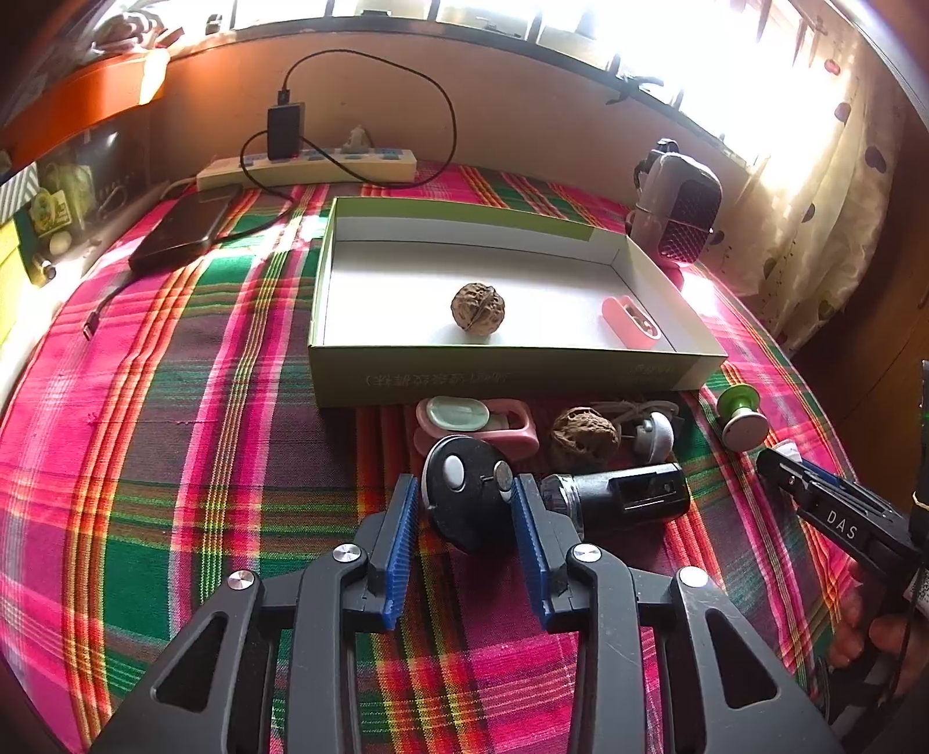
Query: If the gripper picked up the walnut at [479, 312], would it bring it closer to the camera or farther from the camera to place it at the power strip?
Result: farther
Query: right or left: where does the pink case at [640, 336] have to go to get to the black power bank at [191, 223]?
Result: left
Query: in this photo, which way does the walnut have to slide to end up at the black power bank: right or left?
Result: left
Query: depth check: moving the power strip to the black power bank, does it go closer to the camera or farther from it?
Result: closer
